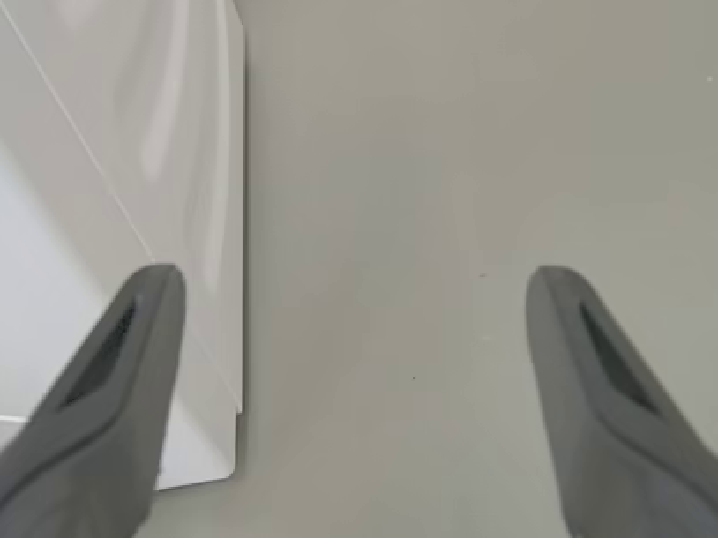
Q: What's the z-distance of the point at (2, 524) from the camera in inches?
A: About 2.9 inches from the camera.
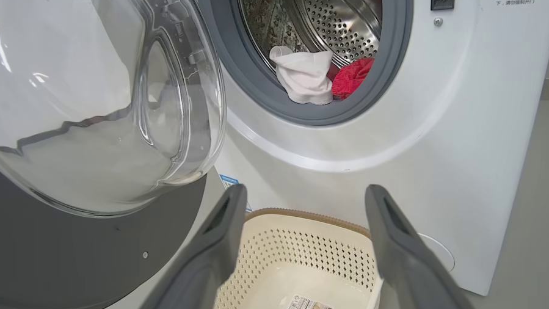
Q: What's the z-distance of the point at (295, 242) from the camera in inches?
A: About 23.8 inches from the camera.
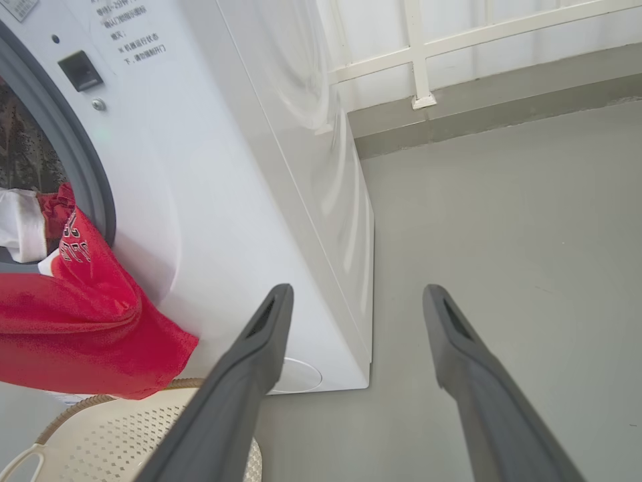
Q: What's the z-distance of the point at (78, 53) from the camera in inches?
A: About 9.2 inches from the camera.
